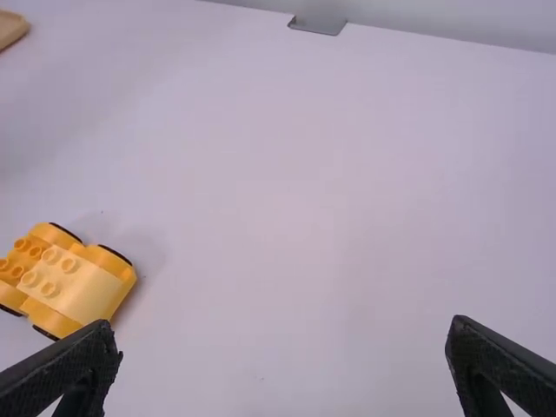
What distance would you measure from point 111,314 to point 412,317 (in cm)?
18.4

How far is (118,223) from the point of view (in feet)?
0.861

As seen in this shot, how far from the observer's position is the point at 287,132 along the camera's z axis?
29.8 centimetres

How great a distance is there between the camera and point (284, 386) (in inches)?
7.41

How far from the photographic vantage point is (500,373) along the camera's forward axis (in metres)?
0.072

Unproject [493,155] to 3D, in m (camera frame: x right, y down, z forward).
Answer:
(0.166, -0.044, 0.262)

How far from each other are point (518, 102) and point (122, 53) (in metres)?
0.417

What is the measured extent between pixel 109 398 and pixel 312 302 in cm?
13.0

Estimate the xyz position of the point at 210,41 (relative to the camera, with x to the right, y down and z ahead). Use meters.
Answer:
(-0.080, -0.200, 0.395)

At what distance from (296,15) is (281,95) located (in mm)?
156

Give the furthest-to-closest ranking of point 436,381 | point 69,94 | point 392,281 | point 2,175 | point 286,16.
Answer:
point 286,16
point 69,94
point 2,175
point 392,281
point 436,381

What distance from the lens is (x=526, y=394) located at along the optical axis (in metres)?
0.065

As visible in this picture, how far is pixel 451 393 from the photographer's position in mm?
178

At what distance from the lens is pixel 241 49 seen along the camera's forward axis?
38.0 centimetres

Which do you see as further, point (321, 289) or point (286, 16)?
point (286, 16)

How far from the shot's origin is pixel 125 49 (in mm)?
404

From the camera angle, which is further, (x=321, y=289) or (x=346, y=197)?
(x=346, y=197)

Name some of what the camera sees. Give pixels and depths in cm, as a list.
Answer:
- curved block [81,283]: 19.6 cm
